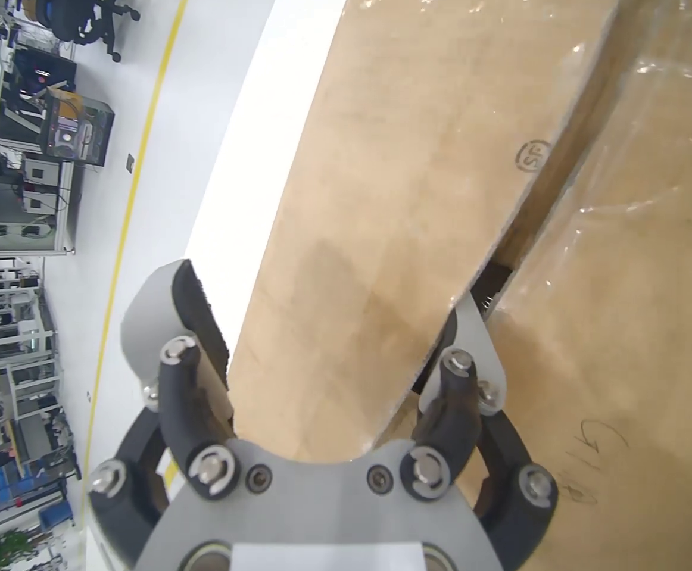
Comparing the round stamp located at (532, 158) with the spot at (333, 118), the nearer to the camera is the round stamp located at (532, 158).
The round stamp located at (532, 158) and the spot at (333, 118) sit about 86 millimeters from each other.
The camera's distance to the spot at (508, 484) comes out to 71 millimeters.
Relative to the camera, the spot at (35, 283) sits at a depth of 3596 millimeters.
Seen from the camera, the spot at (308, 28) lies at a depth of 331 millimeters.
The spot at (125, 470) has a depth from the camera of 64 millimeters.
The spot at (31, 492) appears at a camera distance of 3356 millimeters.
